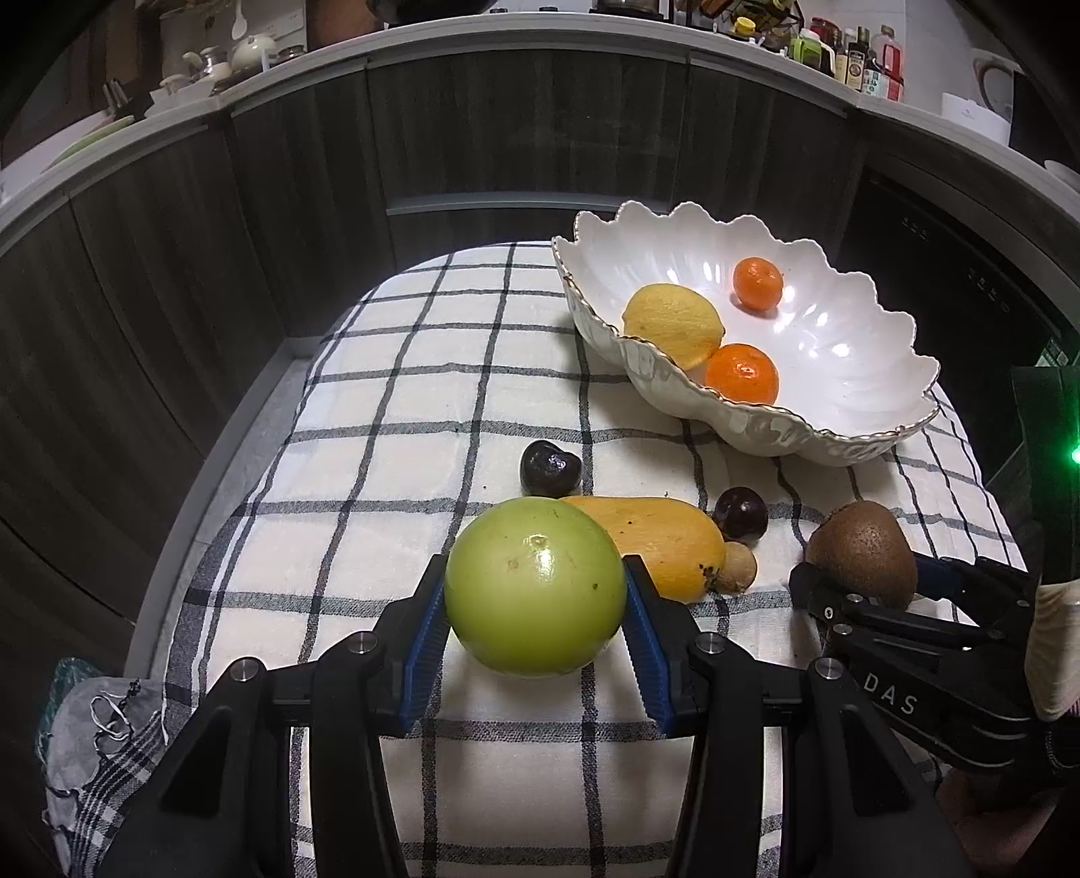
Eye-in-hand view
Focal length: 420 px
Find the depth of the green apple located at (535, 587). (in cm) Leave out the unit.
8.5
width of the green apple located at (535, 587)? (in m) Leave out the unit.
0.043
